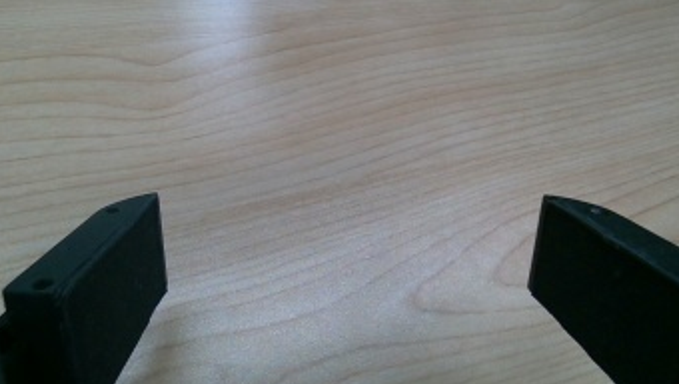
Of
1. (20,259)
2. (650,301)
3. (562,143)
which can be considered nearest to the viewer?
(650,301)

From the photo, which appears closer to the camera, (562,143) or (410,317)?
(410,317)

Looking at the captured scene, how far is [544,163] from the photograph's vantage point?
168mm

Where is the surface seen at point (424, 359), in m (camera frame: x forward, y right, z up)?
(0.115, 0.022, -0.043)

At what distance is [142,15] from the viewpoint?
179 mm

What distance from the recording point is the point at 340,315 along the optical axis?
117mm

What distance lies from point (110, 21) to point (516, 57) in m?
0.18

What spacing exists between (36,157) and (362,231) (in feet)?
0.34

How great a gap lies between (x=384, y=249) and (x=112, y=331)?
81 millimetres

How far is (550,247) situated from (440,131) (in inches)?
3.27

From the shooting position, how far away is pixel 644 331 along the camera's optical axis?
0.232ft

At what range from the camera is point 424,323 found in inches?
4.75

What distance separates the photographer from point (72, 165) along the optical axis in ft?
0.42

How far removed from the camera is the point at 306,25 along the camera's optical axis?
19.5 centimetres

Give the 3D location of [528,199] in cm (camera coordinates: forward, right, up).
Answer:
(15.5, 6.5, -0.2)

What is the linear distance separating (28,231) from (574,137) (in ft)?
0.64

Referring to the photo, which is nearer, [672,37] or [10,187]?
[10,187]

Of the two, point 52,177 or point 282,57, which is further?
point 282,57

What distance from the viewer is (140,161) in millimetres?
135

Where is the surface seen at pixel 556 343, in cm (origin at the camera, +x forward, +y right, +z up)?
(12.5, 6.0, -4.2)

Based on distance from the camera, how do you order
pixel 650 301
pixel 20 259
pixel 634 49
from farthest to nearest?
pixel 634 49
pixel 20 259
pixel 650 301

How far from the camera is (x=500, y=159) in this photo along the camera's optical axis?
16.5 centimetres

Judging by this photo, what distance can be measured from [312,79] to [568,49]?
134mm
